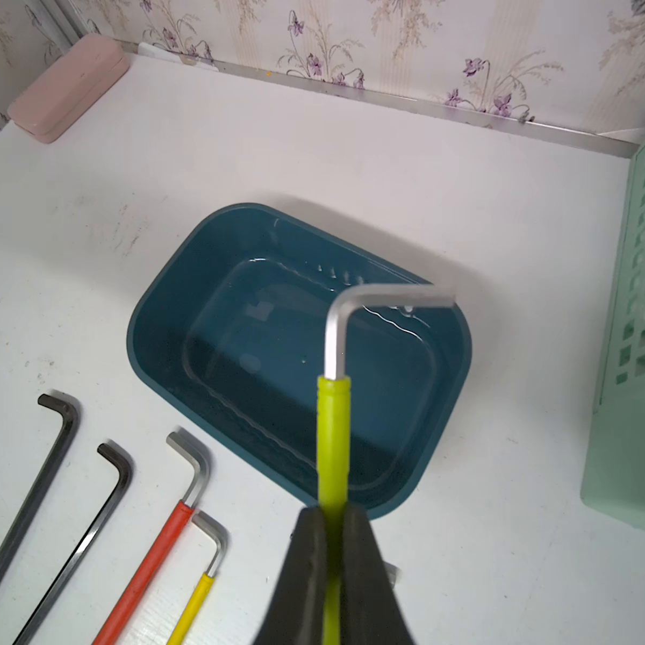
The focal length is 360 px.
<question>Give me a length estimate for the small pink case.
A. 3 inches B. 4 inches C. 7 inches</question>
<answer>C.</answer>
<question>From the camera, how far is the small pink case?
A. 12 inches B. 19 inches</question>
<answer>B.</answer>
